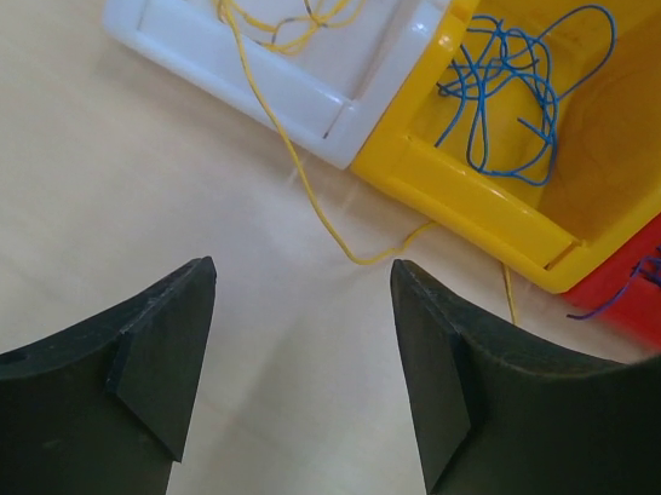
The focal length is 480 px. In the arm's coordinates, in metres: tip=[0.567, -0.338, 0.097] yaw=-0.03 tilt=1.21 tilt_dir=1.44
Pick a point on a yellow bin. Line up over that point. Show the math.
Yellow bin: at (622, 130)
Where the gripper would land: (267, 297)
Error right in the image ≈ 0.165 m
Error up in the image ≈ 0.080 m
Image right, in the arm's axes = (cos(yaw), sin(yaw)) = (cos(-0.03), sin(-0.03)) = (1.000, -0.030)
Image up, in the arm's axes = (-sin(yaw), cos(yaw)) = (0.030, 1.000)
Move = error right × image right + error up × image up = 0.165 × (1.000, -0.030) + 0.080 × (0.030, 1.000) = (0.167, 0.075) m
Target = tip + move = (0.567, -0.338) + (0.167, 0.075) = (0.734, -0.263) m
Distance to move = √(0.167² + 0.075²) = 0.183 m
Lined up before moving (within 0.02 m)? 0.183 ≥ 0.02, so no
